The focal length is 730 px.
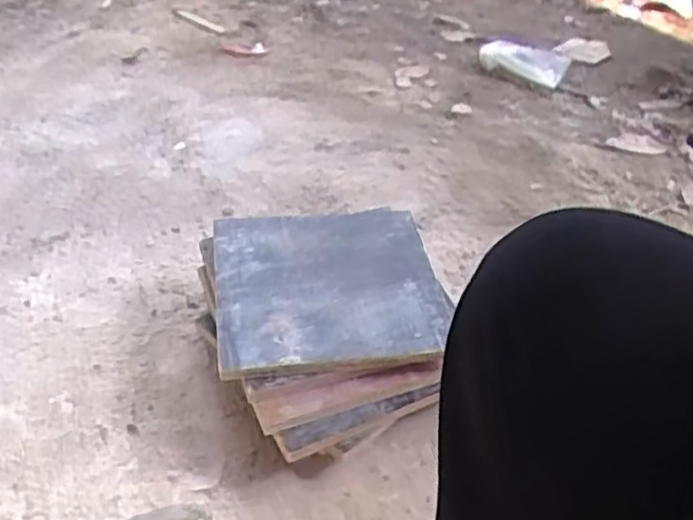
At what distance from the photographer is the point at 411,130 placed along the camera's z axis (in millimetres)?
1335

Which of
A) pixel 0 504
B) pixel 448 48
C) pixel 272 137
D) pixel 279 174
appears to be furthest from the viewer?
pixel 448 48

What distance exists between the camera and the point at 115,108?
1269 mm

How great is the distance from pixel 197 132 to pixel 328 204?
0.910 ft

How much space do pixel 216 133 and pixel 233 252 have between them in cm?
46.9

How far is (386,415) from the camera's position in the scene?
2.442 ft

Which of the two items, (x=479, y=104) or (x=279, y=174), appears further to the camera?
(x=479, y=104)

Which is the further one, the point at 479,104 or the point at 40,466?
the point at 479,104

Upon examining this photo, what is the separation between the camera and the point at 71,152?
1104 millimetres

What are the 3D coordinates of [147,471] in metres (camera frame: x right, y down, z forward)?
(-0.199, 0.211, 0.726)

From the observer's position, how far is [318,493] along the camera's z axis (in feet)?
2.352

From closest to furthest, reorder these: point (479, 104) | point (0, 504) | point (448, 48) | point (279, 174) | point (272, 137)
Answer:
point (0, 504)
point (279, 174)
point (272, 137)
point (479, 104)
point (448, 48)

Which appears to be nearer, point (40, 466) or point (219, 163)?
point (40, 466)

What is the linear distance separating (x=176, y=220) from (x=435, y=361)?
47.5cm

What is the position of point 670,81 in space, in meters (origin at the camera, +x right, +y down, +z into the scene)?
(0.711, -0.392, 1.593)

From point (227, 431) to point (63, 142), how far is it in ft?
1.988

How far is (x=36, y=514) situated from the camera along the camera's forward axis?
67.5 cm

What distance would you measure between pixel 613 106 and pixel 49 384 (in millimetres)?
1235

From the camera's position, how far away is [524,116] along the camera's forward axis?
1449mm

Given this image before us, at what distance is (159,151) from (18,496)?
61.4 centimetres

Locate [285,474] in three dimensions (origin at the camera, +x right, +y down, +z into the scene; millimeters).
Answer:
(-62, 217, 734)

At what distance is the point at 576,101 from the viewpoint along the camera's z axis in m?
1.533

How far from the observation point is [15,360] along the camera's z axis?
80.5 cm
